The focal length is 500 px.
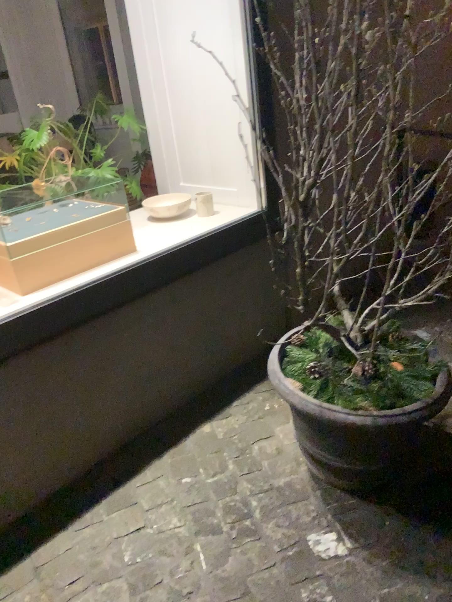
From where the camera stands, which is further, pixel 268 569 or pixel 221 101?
pixel 221 101

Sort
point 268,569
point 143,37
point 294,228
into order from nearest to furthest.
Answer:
point 268,569
point 294,228
point 143,37

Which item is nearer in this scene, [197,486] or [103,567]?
[103,567]

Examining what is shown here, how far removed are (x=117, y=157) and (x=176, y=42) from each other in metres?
0.82

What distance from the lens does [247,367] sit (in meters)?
2.34

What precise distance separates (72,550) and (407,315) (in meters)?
1.37

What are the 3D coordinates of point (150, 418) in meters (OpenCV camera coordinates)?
(-0.29, 0.49, 1.97)

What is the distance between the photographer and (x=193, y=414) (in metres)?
2.05

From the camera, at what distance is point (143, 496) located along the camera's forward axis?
5.52ft

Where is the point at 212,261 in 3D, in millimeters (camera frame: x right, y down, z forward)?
(-53, -135, 2027)

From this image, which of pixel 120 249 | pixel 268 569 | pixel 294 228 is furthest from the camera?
pixel 120 249

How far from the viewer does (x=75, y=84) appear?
2.15 meters

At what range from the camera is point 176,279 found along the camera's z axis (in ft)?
6.27

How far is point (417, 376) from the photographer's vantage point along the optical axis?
1.54m

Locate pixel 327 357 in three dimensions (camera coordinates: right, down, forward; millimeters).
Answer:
(327, 202, 1612)

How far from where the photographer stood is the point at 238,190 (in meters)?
2.42

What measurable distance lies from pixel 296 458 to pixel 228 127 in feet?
4.85

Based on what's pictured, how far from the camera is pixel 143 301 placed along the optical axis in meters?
1.82

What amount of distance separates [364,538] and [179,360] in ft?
3.02

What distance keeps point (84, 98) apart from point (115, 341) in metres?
1.12

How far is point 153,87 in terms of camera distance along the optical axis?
8.37 ft

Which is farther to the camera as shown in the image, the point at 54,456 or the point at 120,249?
the point at 120,249

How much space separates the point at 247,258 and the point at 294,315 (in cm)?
38
